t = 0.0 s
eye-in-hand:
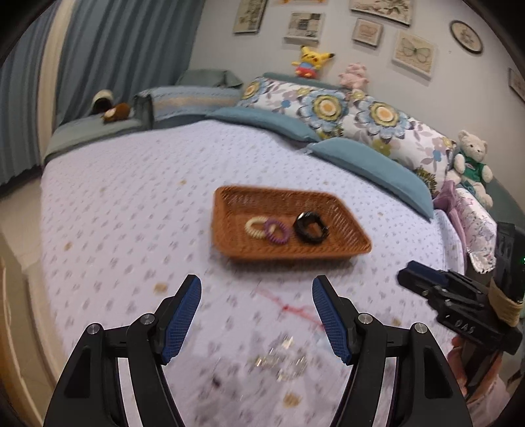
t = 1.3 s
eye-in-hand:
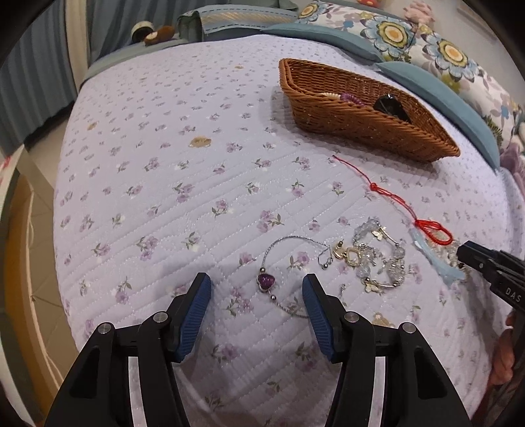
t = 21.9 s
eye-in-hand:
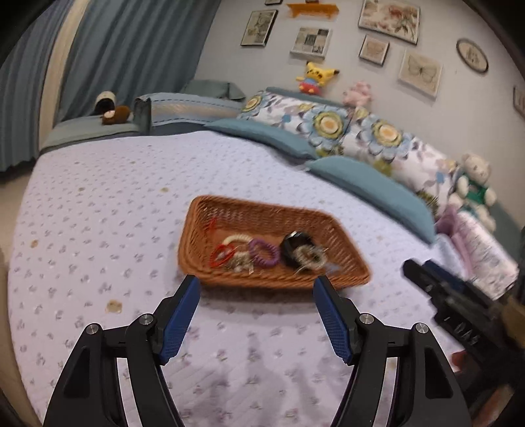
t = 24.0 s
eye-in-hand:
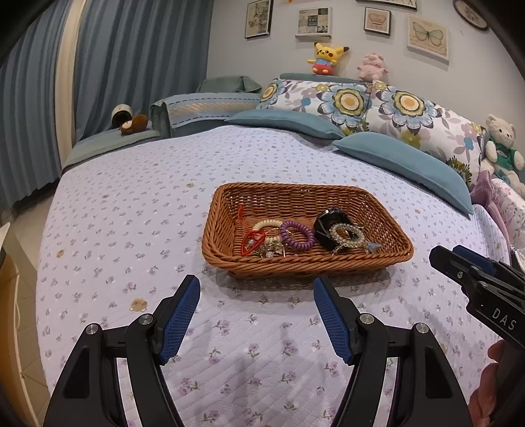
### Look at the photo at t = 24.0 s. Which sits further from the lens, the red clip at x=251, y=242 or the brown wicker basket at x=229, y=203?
The brown wicker basket.

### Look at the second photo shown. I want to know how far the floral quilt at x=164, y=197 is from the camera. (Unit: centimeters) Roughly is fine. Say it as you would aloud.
Fifteen centimetres.

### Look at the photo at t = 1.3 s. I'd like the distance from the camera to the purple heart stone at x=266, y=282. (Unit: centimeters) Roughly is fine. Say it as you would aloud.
Twelve centimetres.

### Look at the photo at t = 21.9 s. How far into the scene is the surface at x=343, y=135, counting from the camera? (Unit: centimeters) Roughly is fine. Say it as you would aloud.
Ninety-six centimetres.

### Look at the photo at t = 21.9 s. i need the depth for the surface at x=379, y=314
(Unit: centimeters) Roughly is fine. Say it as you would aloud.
Twenty-eight centimetres.

